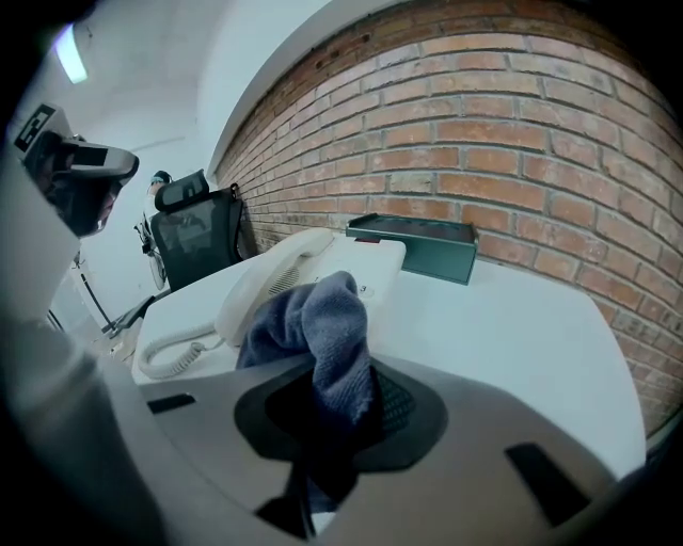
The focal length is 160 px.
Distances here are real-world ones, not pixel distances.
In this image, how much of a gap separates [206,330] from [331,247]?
0.735 ft

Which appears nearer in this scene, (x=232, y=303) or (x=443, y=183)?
(x=232, y=303)

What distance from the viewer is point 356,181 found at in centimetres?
44.3

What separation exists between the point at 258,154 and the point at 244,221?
2.479ft

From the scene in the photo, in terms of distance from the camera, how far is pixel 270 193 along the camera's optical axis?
80.8 centimetres

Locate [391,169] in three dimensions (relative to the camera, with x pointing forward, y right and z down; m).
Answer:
(0.360, 0.116, -0.269)

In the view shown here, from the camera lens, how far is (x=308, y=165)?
538 mm

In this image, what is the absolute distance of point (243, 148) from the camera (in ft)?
2.767

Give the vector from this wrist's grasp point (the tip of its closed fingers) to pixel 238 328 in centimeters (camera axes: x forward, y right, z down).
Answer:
(2.8, -9.6, 0.0)

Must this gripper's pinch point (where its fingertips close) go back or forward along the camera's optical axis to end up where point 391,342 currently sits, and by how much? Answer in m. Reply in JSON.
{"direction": "forward", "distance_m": 0.061}

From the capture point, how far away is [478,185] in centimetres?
25.0

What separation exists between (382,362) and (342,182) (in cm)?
52.5

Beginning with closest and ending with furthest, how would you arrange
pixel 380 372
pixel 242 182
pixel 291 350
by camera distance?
pixel 380 372 < pixel 291 350 < pixel 242 182

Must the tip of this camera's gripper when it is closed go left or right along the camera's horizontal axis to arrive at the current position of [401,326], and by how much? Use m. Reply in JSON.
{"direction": "right", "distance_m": 0.075}

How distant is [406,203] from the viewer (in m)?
0.376

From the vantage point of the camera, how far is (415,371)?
70 millimetres

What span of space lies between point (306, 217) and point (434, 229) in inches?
21.34

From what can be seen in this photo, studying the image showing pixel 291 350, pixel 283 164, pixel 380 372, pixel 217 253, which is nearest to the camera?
pixel 380 372

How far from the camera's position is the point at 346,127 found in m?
0.377

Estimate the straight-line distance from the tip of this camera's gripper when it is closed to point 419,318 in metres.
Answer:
0.133

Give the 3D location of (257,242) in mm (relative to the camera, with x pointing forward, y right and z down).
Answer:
(1262, -751, -270)

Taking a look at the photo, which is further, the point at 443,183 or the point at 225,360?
the point at 443,183

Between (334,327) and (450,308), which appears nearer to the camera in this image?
(334,327)

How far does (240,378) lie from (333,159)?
1.907 feet

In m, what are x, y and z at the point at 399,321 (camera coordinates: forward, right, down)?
(0.193, 0.068, 0.060)

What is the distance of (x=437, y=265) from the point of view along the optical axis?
24.8 centimetres

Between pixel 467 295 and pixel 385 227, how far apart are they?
0.195m
